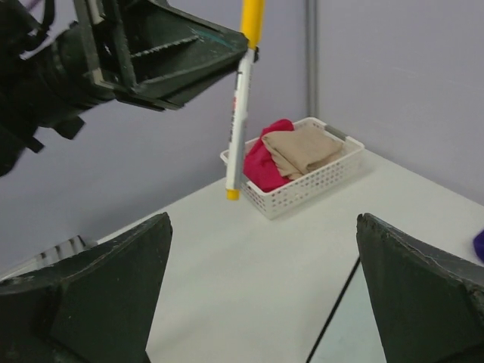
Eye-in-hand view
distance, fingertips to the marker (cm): 14
